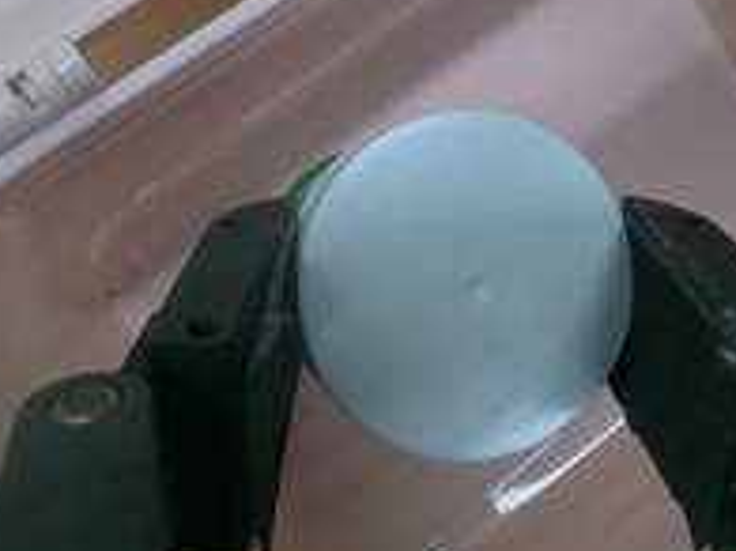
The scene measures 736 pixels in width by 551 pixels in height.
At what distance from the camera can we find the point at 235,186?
0.24 m

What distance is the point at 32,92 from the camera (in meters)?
0.11

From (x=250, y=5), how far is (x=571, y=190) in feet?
0.17

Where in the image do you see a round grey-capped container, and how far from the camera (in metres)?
[466,307], 0.094 metres

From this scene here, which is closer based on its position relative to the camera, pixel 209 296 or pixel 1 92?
pixel 209 296

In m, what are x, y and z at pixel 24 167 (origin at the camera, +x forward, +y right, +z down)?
(0.110, -0.046, -0.015)

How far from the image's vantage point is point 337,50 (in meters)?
0.24

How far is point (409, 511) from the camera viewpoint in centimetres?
25.7

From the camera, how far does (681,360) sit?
84 mm

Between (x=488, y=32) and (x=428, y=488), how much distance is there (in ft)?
0.46

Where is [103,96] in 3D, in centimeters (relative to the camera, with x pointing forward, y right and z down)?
(11.1, -3.6, -2.5)

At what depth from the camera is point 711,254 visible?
8.8cm

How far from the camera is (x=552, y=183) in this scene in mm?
94

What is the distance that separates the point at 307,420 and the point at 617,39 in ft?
0.50

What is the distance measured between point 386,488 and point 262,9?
175mm

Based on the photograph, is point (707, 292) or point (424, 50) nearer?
point (707, 292)

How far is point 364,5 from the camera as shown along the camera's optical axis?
9.40 inches

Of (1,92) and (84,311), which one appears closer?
(1,92)
